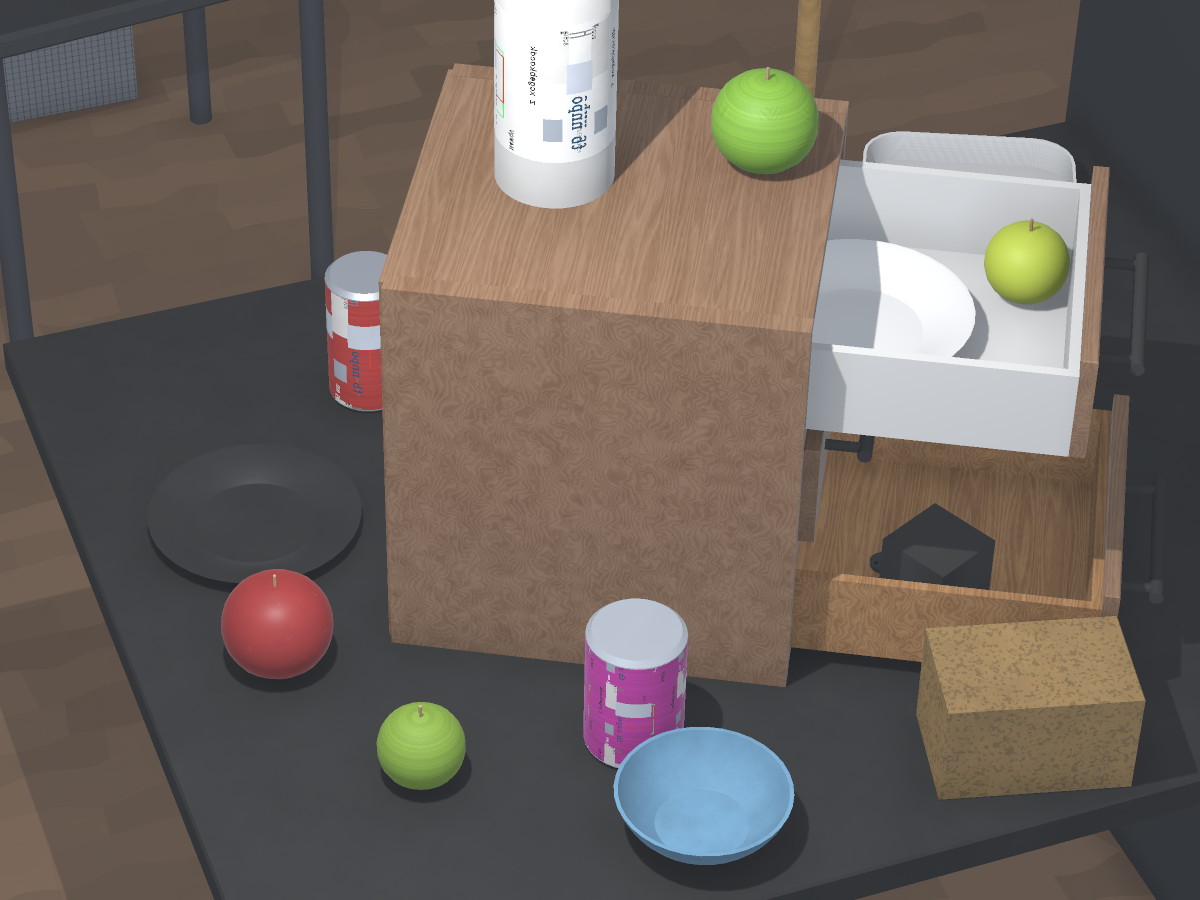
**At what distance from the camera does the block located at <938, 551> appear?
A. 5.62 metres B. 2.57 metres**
B.

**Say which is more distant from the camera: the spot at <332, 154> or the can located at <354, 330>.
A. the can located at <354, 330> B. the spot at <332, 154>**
B.

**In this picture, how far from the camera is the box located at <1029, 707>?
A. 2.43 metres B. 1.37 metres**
A.

